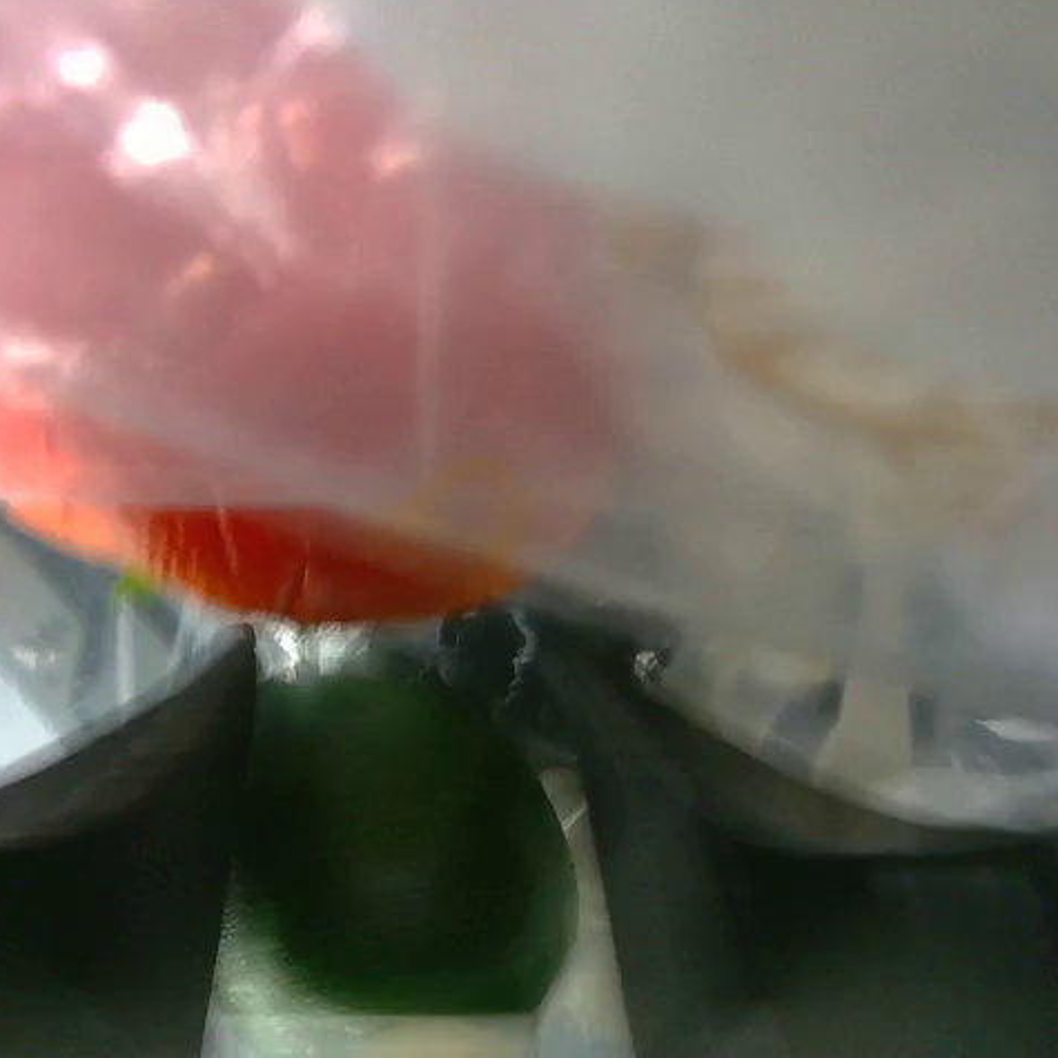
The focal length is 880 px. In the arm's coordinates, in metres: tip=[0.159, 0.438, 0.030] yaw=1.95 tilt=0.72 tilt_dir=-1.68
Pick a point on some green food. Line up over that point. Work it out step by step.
Green food: at (404, 878)
Going straight down, the gripper lands at: (440, 626)
Gap right in the picture ≈ 0.027 m (measured parallel to the ground, though from here the point appears left of the landing spot)
Gap up in the picture ≈ -0.001 m
Picture right, in the arm's axes = (cos(yaw), sin(yaw)) = (cos(1.95), sin(1.95)) = (-0.370, 0.929)
Picture up, in the arm's axes = (-sin(yaw), cos(yaw)) = (-0.929, -0.370)
Move = gap right × picture right + gap up × picture up = 0.027 × (-0.370, 0.929) + (-0.001) × (-0.929, -0.370) = (-0.009, 0.025) m
New position = tip + move = (0.159, 0.438) + (-0.009, 0.025) = (0.150, 0.463) m
Distance to move = √((-0.009)² + 0.025²) = 0.027 m
Lined up before moving (within 0.02 m)? 0.027 ≥ 0.02, so no
